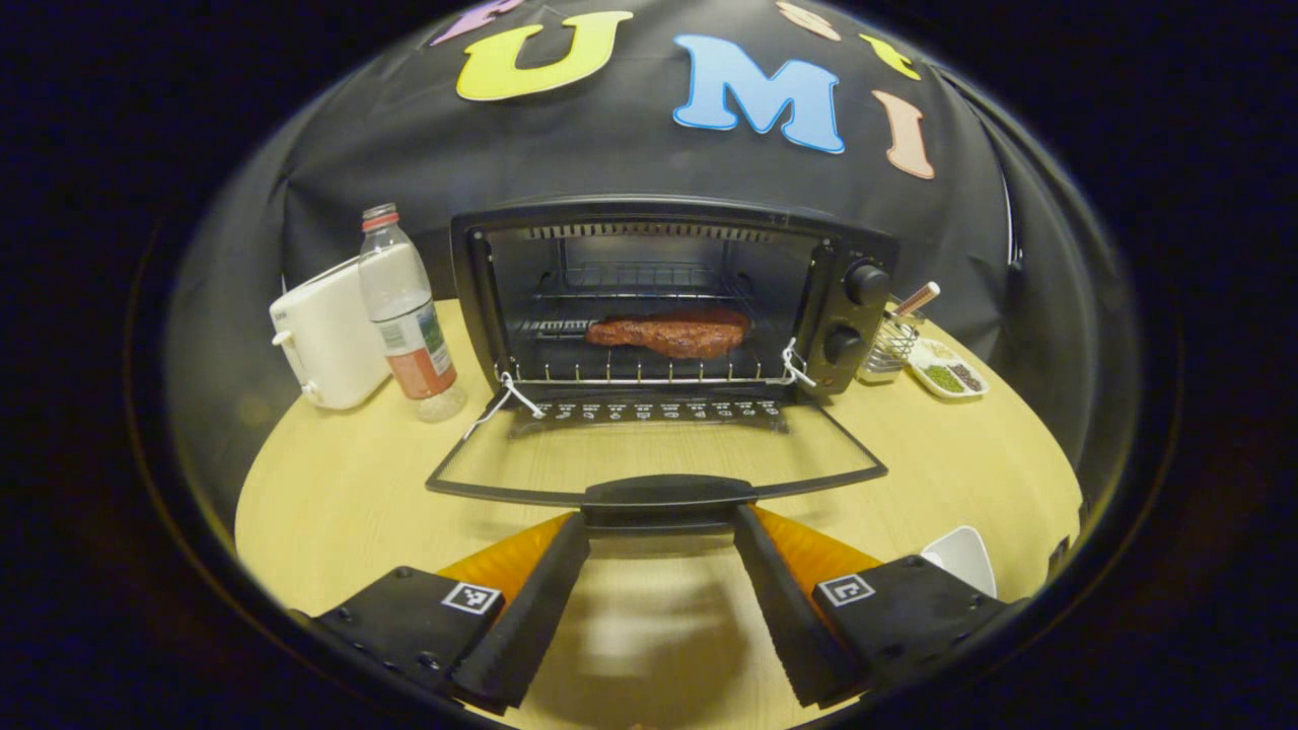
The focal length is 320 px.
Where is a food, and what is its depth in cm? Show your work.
Pixel: (687, 333)
Edges: (586, 340), (747, 330)
Size in the image = sqrt((747 - 586)**2 + (340 - 330)**2) = 161 px
Actual size ~ 14.7 cm
Distance = focal length * actual size / size in the image = 320 * 14.7 / 161 = 29.2 cm
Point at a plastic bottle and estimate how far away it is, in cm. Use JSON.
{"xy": [393, 275], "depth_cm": 19.1}
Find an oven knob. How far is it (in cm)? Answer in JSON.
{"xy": [867, 282], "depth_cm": 19.4}
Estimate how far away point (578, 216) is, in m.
0.18
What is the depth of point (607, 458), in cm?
24.3
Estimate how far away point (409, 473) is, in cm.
21.7
